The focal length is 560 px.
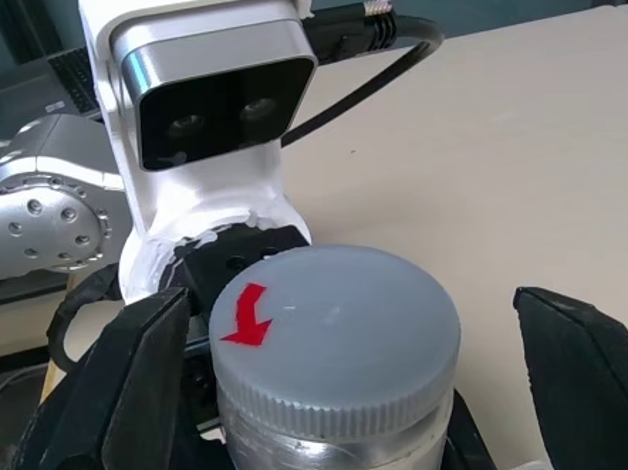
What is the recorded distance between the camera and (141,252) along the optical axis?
16.5 cm

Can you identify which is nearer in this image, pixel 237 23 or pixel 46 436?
pixel 46 436

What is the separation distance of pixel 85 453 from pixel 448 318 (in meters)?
0.067

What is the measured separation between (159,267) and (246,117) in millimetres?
54

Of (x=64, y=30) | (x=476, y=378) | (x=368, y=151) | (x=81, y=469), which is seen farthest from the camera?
(x=64, y=30)

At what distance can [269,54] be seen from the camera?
126mm

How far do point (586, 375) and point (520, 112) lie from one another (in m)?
0.449

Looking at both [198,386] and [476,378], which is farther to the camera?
[476,378]

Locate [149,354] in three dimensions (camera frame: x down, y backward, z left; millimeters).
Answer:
(21, -96, 29)

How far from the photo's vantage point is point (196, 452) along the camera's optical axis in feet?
0.421

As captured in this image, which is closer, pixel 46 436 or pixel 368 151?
pixel 46 436

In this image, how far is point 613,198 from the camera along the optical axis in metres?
0.377

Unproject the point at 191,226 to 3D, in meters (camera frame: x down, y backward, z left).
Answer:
(-0.002, -0.164, 0.036)

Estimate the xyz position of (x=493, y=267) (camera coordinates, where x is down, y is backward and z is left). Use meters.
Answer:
(0.020, -0.337, -0.107)

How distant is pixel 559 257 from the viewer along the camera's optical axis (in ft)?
1.100

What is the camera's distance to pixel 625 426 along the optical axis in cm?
8.1

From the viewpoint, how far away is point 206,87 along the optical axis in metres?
0.124

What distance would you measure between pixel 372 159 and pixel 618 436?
398mm

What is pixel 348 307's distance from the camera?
109 millimetres

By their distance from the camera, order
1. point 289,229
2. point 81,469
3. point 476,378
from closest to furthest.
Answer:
point 81,469, point 289,229, point 476,378

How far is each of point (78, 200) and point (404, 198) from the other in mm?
264

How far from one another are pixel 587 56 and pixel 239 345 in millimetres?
598

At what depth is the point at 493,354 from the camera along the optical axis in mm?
282
